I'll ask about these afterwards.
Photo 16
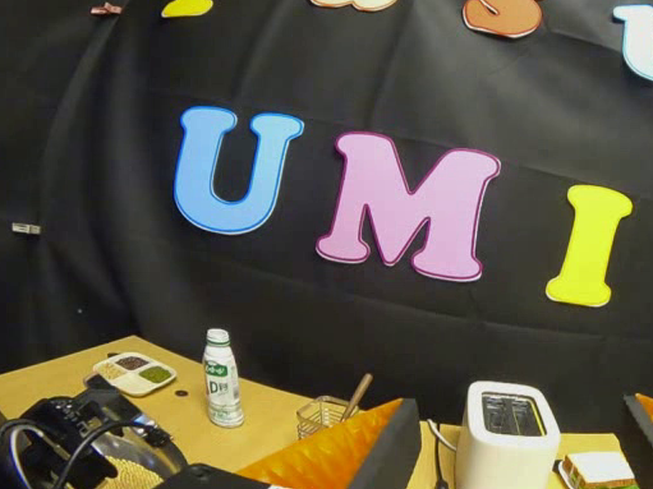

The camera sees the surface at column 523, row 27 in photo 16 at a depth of 0.86 m.
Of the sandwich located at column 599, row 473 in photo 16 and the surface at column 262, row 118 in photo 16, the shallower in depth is the sandwich located at column 599, row 473 in photo 16.
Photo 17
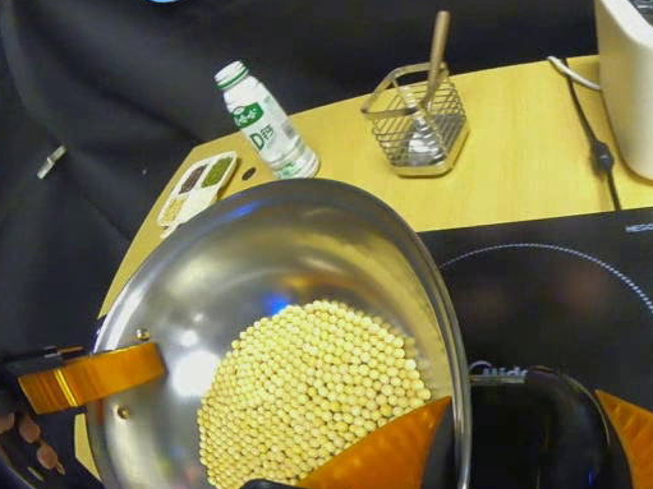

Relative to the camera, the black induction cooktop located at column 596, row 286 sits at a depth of 0.23 m.
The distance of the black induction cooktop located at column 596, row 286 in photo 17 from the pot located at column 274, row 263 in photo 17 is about 0.21 m.
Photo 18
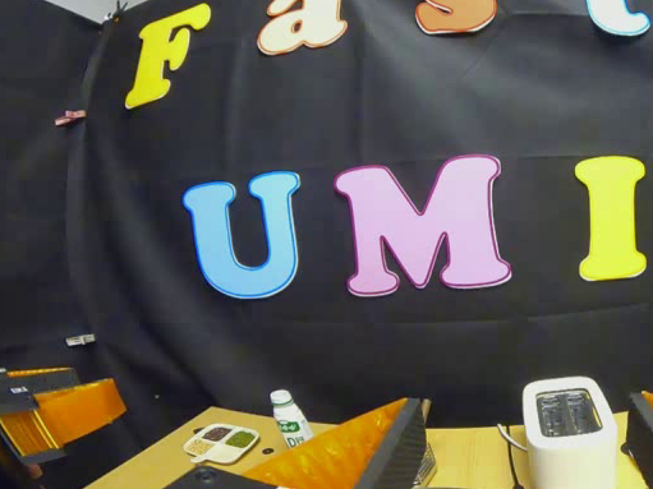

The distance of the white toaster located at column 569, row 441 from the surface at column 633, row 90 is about 0.92 m.
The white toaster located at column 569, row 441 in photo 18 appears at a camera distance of 0.42 m.
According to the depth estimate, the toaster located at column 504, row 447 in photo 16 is 0.44 m from the camera.
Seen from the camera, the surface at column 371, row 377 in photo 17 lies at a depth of 0.20 m.
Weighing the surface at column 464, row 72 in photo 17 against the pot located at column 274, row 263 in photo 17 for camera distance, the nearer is the pot located at column 274, row 263 in photo 17.
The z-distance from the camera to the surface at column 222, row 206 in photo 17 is 0.26 m.
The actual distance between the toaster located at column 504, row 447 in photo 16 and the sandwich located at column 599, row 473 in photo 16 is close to 0.21 m.
